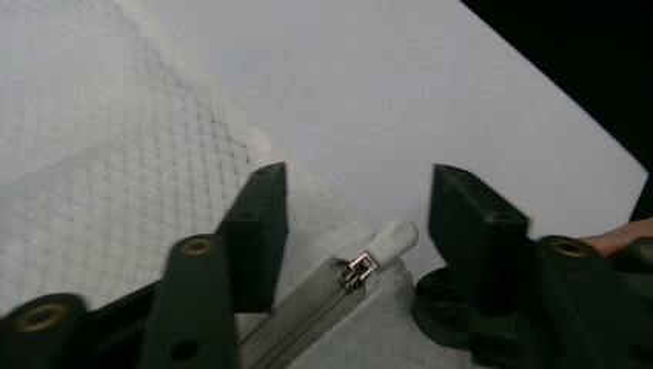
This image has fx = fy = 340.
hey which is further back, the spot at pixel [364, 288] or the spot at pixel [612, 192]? It's the spot at pixel [612, 192].
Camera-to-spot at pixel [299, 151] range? It's roughly 174 mm from the lens.
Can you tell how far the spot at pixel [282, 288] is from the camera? The spot at pixel [282, 288] sits about 113 mm away.
